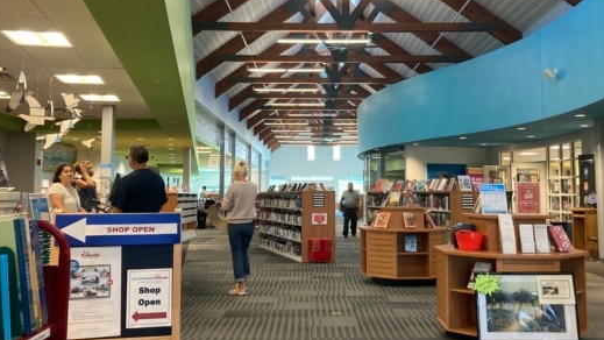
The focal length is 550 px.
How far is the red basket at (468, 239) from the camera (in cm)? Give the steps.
Opposite edges: (455, 240), (482, 240)
Physical size ≈ 23.9 cm
Size in the image = 482 - 455 = 27 px
Depth = focal length · physical size / size in the image = 550 · 23.9 / 27 = 486.9 cm
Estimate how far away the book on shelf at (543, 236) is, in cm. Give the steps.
Opposite edges: (540, 224), (543, 253)
Physical size ≈ 25.2 cm
Size in the image = √((543 - 540)² + (253 - 224)²) = 29 px
Depth = focal length · physical size / size in the image = 550 · 25.2 / 29 = 477.9 cm
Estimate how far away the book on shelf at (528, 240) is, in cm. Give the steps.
Opposite edges: (525, 223), (529, 253)
Physical size ≈ 25.3 cm
Size in the image = √((529 - 525)² + (253 - 223)²) = 30 px
Depth = focal length · physical size / size in the image = 550 · 25.3 / 30 = 463.8 cm
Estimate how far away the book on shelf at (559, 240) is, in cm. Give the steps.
Opposite edges: (553, 224), (567, 252)
Physical size ≈ 26.8 cm
Size in the image = √((567 - 553)² + (252 - 224)²) = 31 px
Depth = focal length · physical size / size in the image = 550 · 26.8 / 31 = 475.5 cm
